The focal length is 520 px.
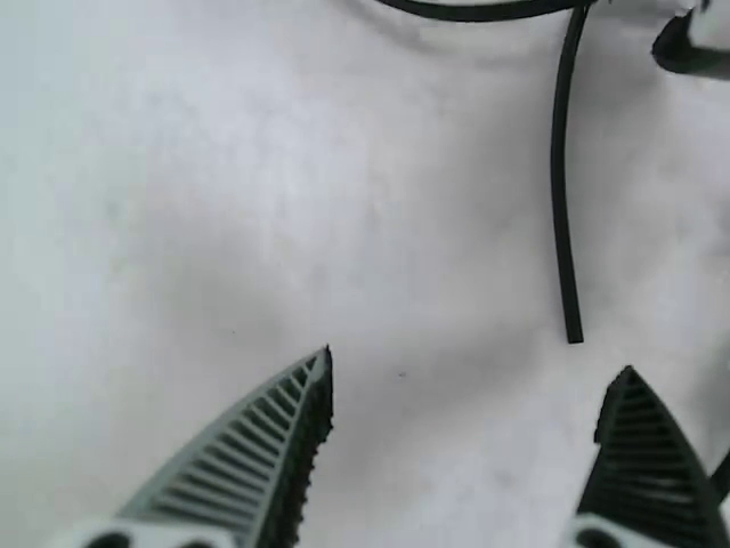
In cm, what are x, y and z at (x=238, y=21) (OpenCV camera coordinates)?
(-3.5, -7.6, 16.0)

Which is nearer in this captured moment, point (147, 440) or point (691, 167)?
point (691, 167)

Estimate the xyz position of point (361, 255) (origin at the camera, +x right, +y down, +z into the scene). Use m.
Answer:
(0.002, -0.003, 0.146)

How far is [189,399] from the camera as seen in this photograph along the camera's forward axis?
15.3 cm

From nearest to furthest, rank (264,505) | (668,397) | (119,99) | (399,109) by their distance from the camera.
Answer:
(264,505) → (668,397) → (399,109) → (119,99)

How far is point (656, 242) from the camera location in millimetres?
131

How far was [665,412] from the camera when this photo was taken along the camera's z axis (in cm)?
10.3

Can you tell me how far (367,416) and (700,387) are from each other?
0.271 ft

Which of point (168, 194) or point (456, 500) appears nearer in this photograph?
point (456, 500)

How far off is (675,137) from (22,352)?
200mm

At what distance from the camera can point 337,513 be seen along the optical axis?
14.1 centimetres

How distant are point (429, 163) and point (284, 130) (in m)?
0.04

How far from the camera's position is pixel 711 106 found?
0.13m

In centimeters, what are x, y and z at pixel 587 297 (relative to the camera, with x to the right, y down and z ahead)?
(6.0, 0.8, 13.3)

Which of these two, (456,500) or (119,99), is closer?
(456,500)

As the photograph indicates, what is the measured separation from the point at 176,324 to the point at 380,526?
81mm

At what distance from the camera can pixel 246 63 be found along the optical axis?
159 millimetres

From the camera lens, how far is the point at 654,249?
131 mm

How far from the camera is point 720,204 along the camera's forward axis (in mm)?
128

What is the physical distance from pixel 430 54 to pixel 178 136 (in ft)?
0.26

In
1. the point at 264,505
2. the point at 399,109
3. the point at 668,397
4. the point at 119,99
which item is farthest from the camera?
the point at 119,99

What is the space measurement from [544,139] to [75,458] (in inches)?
6.48

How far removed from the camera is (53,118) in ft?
0.56
